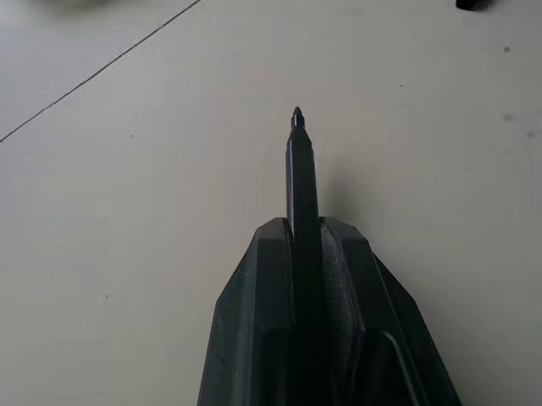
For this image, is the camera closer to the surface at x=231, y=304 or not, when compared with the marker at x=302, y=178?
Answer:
Yes.
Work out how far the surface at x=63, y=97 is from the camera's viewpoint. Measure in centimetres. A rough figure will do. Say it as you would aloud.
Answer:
Sixteen centimetres.
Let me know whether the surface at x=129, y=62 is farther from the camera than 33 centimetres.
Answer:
No.
